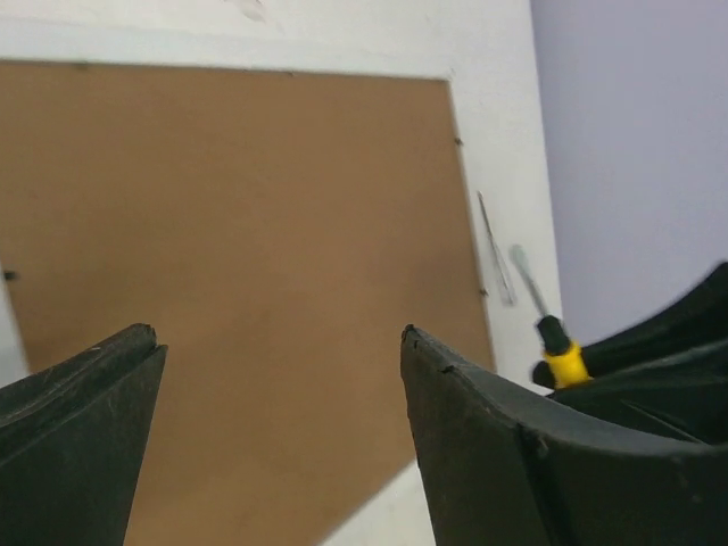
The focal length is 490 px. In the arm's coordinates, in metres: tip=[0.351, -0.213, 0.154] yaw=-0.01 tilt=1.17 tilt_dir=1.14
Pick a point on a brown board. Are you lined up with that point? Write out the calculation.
Brown board: at (224, 205)
Going straight down, the gripper lands at: (108, 332)
Offset right in the picture ≈ 0.065 m
Offset up in the picture ≈ 0.074 m
Picture right, in the arm's axes = (cos(yaw), sin(yaw)) = (cos(-0.01), sin(-0.01)) = (1.000, -0.010)
Picture up, in the arm's axes = (-sin(yaw), cos(yaw)) = (0.010, 1.000)
Move = offset right * picture right + offset up * picture up = 0.065 * (1.000, -0.010) + 0.074 * (0.010, 1.000) = (0.066, 0.073) m
Target = tip + move = (0.351, -0.213) + (0.066, 0.073) = (0.417, -0.140) m
Distance to move = sqrt(0.066^2 + 0.073^2) = 0.098 m
Lined up (within 0.02 m)? 0.098 >= 0.02, so no
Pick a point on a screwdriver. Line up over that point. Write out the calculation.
Screwdriver: at (563, 352)
Going straight down, the gripper lands at: (108, 332)
Offset right in the picture ≈ 0.190 m
Offset up in the picture ≈ -0.009 m
Picture right, in the arm's axes = (cos(yaw), sin(yaw)) = (cos(-0.01), sin(-0.01)) = (1.000, -0.010)
Picture up, in the arm's axes = (-sin(yaw), cos(yaw)) = (0.010, 1.000)
Move = offset right * picture right + offset up * picture up = 0.190 * (1.000, -0.010) + (-0.009) * (0.010, 1.000) = (0.190, -0.011) m
Target = tip + move = (0.351, -0.213) + (0.190, -0.011) = (0.541, -0.224) m
Distance to move = sqrt(0.190^2 + (-0.011)^2) = 0.190 m
Lined up already (within 0.02 m)? 0.190 >= 0.02, so no
